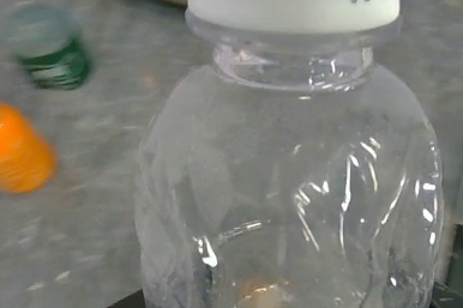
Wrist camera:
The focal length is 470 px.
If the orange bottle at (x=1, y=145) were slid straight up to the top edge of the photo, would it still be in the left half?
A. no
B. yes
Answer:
B. yes
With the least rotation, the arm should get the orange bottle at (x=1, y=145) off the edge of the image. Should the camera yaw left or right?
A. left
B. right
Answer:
B. right
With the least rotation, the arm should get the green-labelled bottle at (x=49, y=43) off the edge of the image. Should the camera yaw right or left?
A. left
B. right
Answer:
B. right
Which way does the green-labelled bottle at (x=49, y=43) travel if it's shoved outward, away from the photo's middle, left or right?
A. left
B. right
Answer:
A. left
